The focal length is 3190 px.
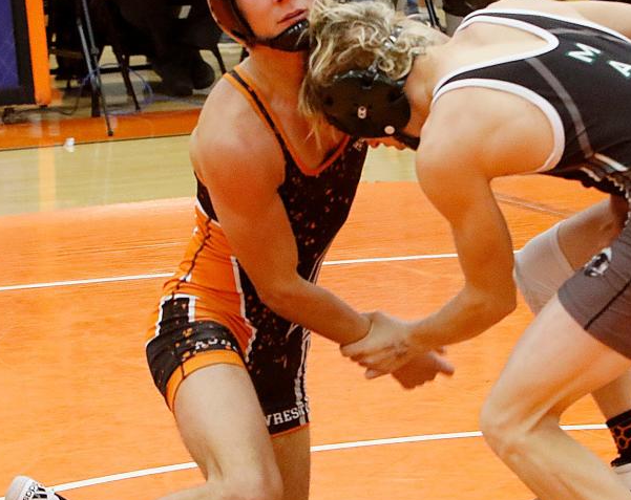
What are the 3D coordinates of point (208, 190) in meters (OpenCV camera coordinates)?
(-0.21, -0.12, 6.37)

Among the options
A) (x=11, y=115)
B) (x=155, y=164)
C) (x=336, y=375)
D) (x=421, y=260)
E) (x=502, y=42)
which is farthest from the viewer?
(x=11, y=115)

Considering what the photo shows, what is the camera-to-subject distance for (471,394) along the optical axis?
8.70 metres

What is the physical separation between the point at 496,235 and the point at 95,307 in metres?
5.35

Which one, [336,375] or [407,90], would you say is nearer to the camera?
[407,90]

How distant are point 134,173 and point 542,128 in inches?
402

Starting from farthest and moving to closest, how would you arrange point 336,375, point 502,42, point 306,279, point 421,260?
1. point 421,260
2. point 336,375
3. point 306,279
4. point 502,42

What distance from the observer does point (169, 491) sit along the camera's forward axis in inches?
294

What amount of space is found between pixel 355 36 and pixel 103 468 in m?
2.46

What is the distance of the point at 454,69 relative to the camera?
5495 millimetres

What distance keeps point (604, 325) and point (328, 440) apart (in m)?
2.72

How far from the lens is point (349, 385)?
907 centimetres

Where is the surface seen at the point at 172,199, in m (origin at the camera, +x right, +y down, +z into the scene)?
(-0.63, -0.22, 14.09)

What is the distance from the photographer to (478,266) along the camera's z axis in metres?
5.64

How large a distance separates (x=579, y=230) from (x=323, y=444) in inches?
65.8

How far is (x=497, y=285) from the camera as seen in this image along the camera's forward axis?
18.8 feet

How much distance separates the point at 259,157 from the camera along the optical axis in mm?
6122

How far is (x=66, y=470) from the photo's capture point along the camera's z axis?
7.78 m

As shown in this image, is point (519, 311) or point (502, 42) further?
point (519, 311)

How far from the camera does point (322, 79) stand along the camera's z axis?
223 inches

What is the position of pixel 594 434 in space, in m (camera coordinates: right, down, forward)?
(0.69, 0.46, 7.91)

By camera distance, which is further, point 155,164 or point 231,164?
point 155,164

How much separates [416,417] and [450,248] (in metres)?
3.60
